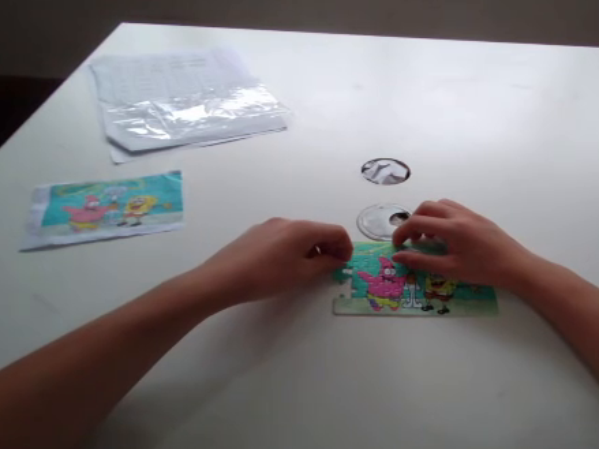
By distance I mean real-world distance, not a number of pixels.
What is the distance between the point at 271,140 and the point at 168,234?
0.676 feet

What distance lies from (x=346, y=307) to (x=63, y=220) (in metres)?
0.327

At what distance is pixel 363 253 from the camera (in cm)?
43.0

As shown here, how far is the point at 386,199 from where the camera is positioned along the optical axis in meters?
0.476

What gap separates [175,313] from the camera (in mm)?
321

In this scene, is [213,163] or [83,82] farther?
[83,82]

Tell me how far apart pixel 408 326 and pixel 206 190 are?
0.300 m

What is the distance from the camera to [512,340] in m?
0.347

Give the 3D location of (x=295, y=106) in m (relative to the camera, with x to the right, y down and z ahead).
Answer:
(-0.001, -0.223, 0.615)

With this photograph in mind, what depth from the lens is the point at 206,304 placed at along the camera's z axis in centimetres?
33.0

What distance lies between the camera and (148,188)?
0.528m

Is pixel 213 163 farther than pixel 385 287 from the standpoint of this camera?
Yes

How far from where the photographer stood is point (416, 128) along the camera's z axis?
0.572 m

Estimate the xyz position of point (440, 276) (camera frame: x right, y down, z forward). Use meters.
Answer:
(0.138, 0.068, 0.399)

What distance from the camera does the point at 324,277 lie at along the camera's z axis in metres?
0.405

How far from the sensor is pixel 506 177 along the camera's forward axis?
1.603ft

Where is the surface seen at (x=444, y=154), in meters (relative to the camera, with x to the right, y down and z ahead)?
(0.191, -0.122, 0.531)

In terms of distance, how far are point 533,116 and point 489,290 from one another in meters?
0.396

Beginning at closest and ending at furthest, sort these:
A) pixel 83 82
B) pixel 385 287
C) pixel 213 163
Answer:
pixel 385 287
pixel 213 163
pixel 83 82

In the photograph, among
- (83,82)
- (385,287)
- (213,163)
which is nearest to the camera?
(385,287)

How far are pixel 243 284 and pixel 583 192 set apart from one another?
0.423 metres

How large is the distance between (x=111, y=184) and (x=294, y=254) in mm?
290
